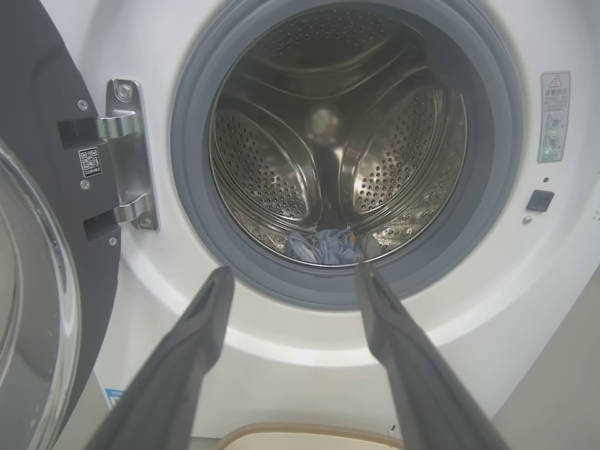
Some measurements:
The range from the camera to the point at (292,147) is 0.64 m.
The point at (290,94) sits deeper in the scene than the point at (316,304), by 0.22 m.
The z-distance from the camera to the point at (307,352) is 0.40 m.
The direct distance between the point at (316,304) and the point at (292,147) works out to 0.37 m.
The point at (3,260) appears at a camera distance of 0.18 m.
